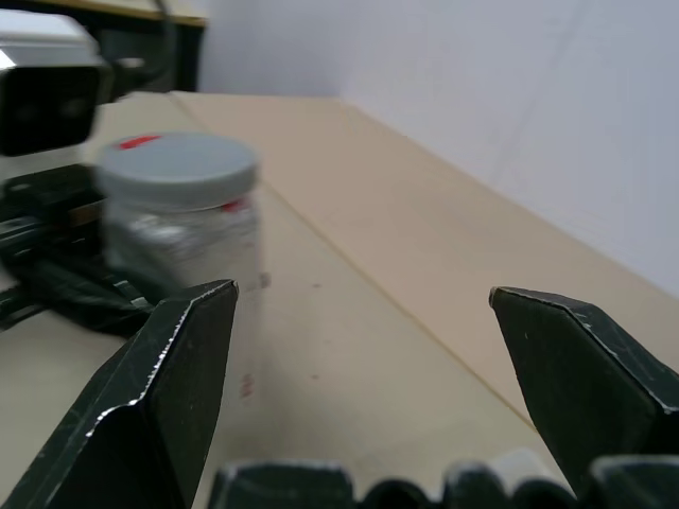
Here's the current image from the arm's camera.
Q: What's the 3D distance the point at [68, 285] to the point at [112, 214], in cm?
A: 4.9 cm
Q: What is the depth value of the point at [542, 414], in cm?
A: 8.3 cm
Q: Say the depth of the point at [112, 214]. Report lengths in cm.
A: 13.3 cm
Q: Ranking the point at [55, 34] and the point at [606, 331] by distance from the camera, which comes out farther?
A: The point at [55, 34]
Q: From where the camera sits, does the point at [178, 276] lie nearer than the point at [68, 285]?
A: Yep
Q: What distance is there between the point at [508, 175] and the point at [178, 276], in cm?
A: 61.1 cm
Q: Let me know the depth of the point at [508, 175]. Report lengths in cm.
A: 64.2 cm
